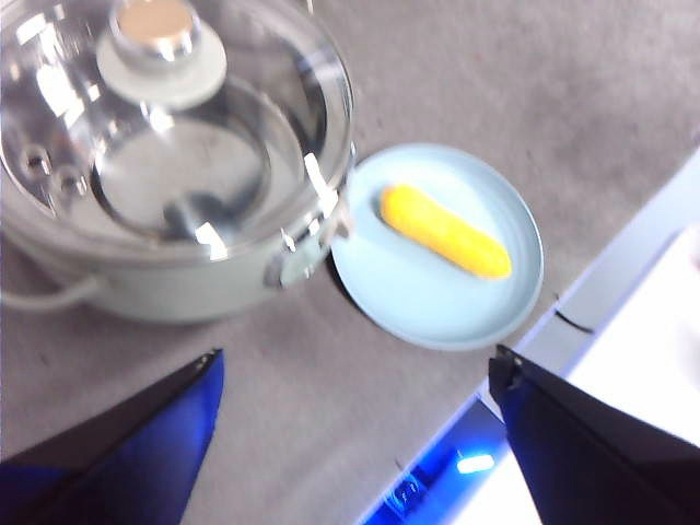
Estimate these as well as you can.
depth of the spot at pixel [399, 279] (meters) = 0.435
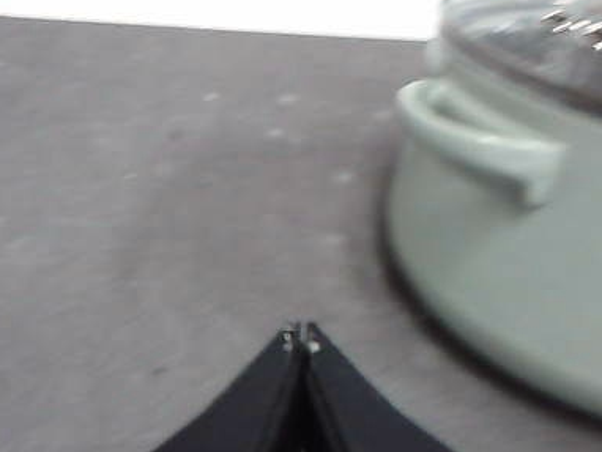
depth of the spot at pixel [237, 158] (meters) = 0.496
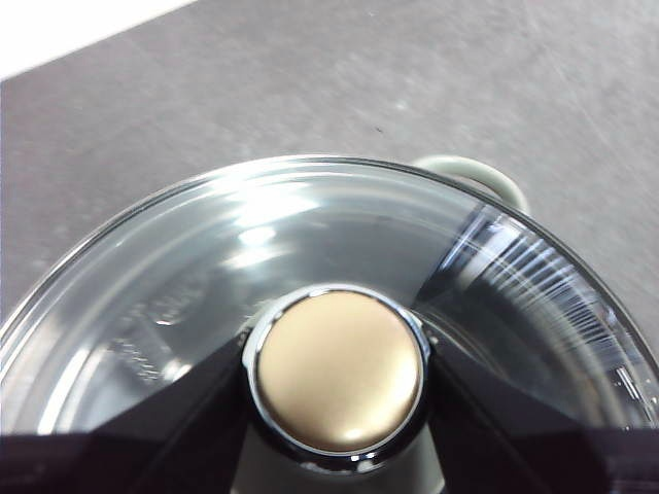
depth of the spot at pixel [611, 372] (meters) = 0.155
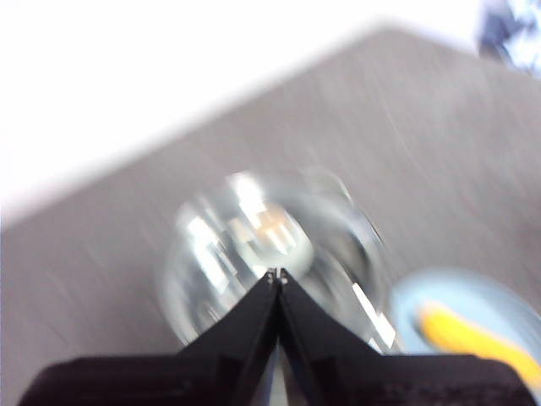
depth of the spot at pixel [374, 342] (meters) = 0.394
